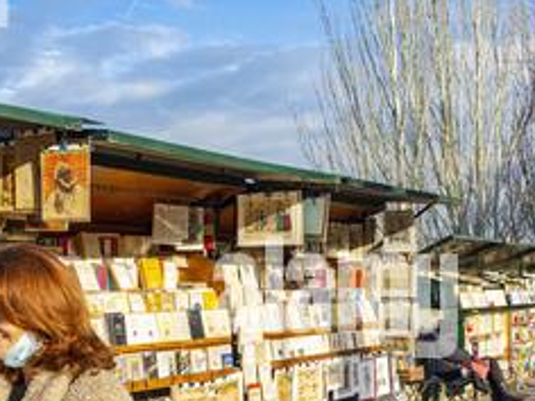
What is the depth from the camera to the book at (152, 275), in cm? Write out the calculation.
Edges: (150, 257), (150, 290)
Real size across the view: about 28.0 cm
Size in pixels = 290 - 257 = 33 px
Focal length: about 840 px
Depth = focal length * real size / size in pixels = 840 * 28.0 / 33 = 712.7 cm
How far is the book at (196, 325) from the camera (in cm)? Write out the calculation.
Edges: (193, 307), (198, 339)
Real size across the view: about 26.9 cm
Size in pixels = sqrt((198 - 193)^2 + (339 - 307)^2) = 32 px
Depth = focal length * real size / size in pixels = 840 * 26.9 / 32 = 706.1 cm
